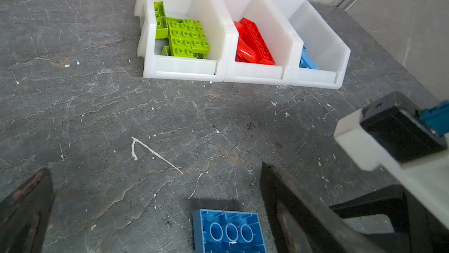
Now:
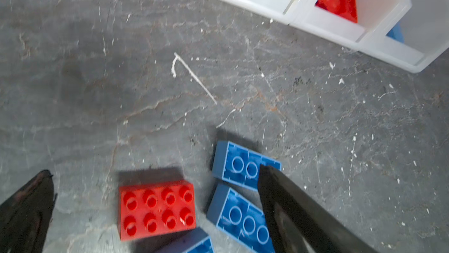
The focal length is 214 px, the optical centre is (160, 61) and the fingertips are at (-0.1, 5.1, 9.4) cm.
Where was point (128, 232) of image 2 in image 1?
out of view
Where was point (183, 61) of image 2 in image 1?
[141, 142]
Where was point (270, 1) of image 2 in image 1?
[200, 68]
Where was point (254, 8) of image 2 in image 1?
[191, 76]
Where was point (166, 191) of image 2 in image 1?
out of view
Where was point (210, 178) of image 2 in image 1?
out of view
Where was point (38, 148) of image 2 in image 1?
out of view
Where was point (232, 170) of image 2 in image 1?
[212, 240]
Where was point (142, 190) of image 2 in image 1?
out of view
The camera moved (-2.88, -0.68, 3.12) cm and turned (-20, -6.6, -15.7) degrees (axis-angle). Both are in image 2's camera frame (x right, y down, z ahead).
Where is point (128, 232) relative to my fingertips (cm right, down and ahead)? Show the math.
In image 1: out of view, so can't triangulate
Estimated depth ≈ 16.3 cm
Right of the camera ≈ -2.4 cm
Down from the camera ≈ 12.2 cm
Offset = (right, down, depth) - fingertips = (-2.4, 12.2, 16.3) - (-0.1, 5.1, 9.4) = (-2.3, 7.1, 6.9) cm
Would the fingertips close on that exact spot? no
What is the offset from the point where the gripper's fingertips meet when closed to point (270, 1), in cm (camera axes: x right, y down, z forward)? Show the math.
In image 1: (200, 68)
Lens distortion: small
With the camera's turn undone = (200, 68) rotated by (20, 6.6, 15.7) degrees = (235, 6)
Parallax in x = 235 - 270 = -35 px
Pixels from centre = 235 - 160 = 75 px
Depth = (focal length * move right - pixels from centre * move ahead) / parallax = (214 * (-2.88) - 75 * 3.12) / (-35) = (-616.32 - 234) / (-35) = -850.32 / (-35) = 24.3 cm
Right of the camera ≈ 12.6 cm
Down from the camera ≈ -6.4 cm
Offset = (right, down, depth) - fingertips = (12.6, -6.4, 24.3) - (-0.1, 5.1, 9.4) = (12.7, -11.5, 14.9) cm
Would the fingertips close on that exact spot? no
